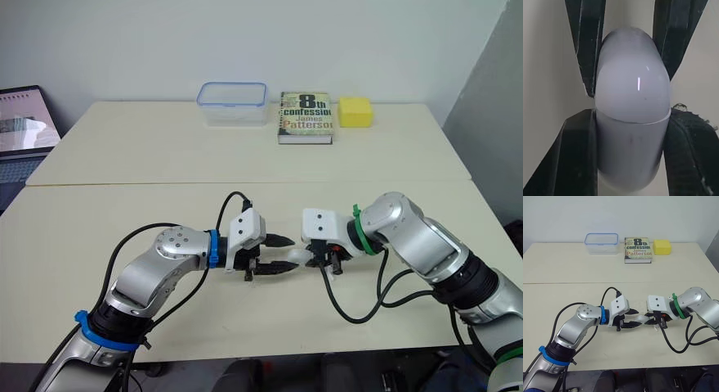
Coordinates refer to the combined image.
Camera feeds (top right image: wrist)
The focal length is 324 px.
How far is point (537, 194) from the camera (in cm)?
6.6
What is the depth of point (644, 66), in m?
0.082
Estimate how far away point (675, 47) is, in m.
0.097
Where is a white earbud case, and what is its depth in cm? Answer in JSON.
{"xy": [630, 94], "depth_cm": 7.7}
